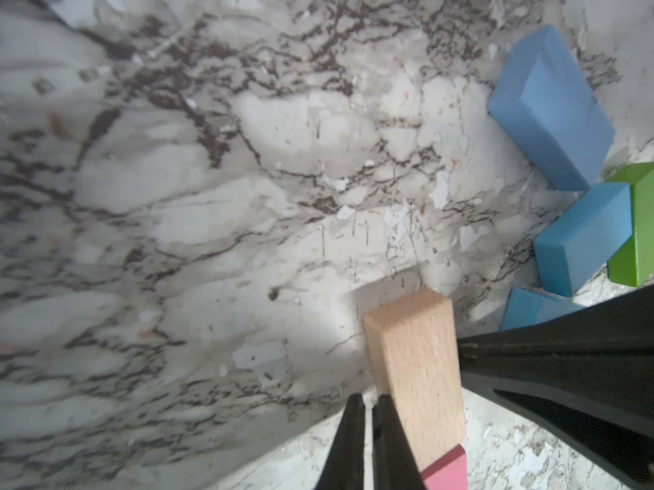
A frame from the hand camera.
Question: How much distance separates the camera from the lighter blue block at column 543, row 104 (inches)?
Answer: Somewhere near 4.0 inches.

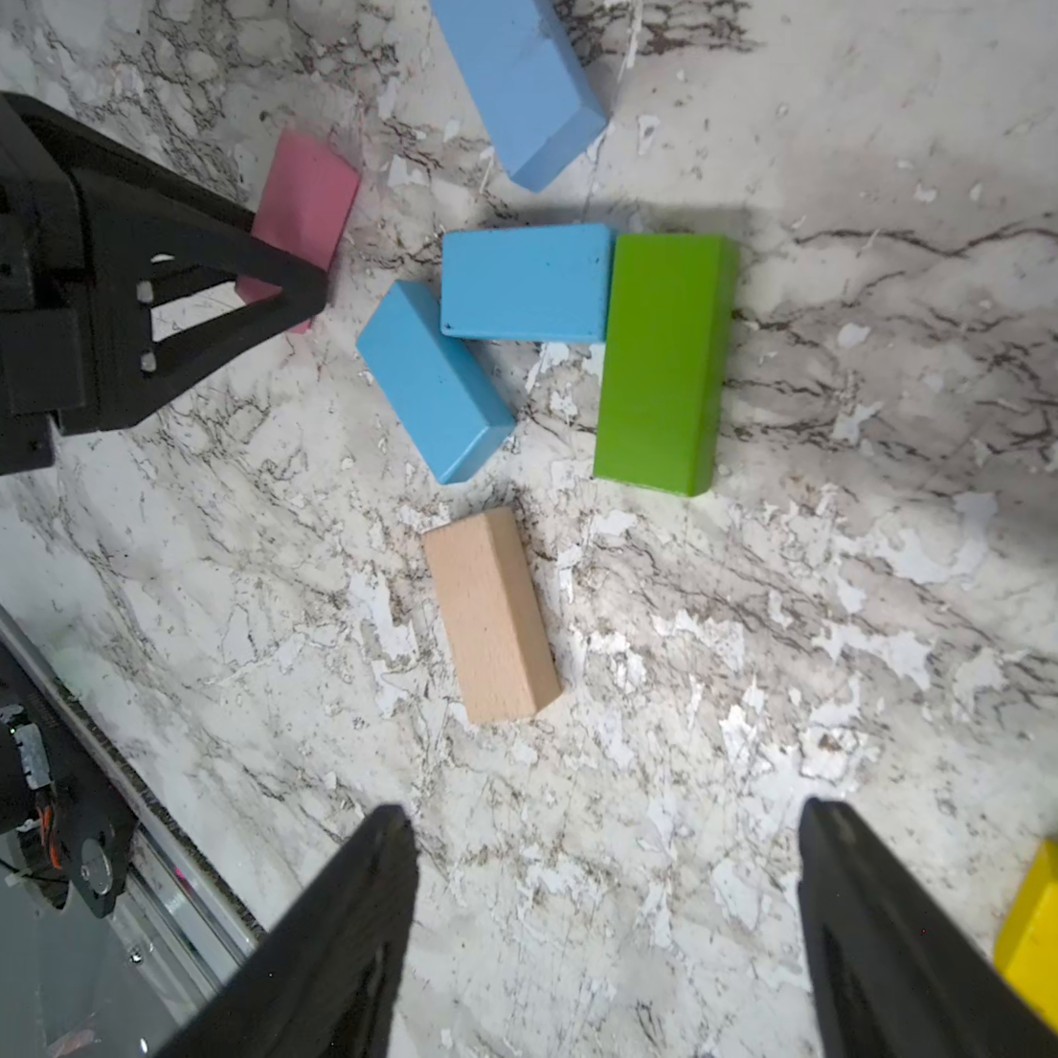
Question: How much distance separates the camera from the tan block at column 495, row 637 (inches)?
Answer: Somewhere near 7.8 inches.

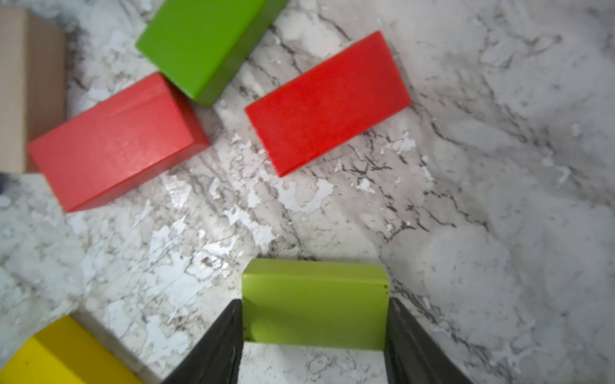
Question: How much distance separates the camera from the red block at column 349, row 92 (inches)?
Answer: Somewhere near 3.4 inches.

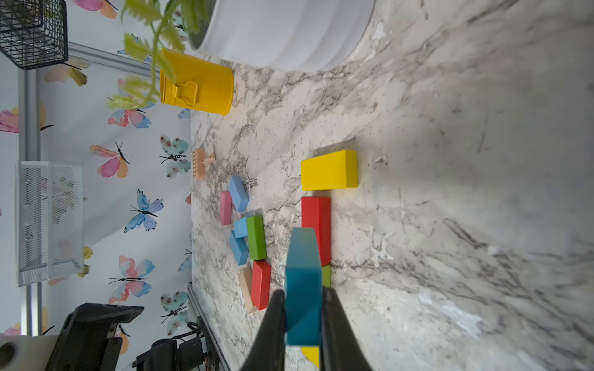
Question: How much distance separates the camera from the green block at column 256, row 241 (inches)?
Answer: Somewhere near 12.1 inches.

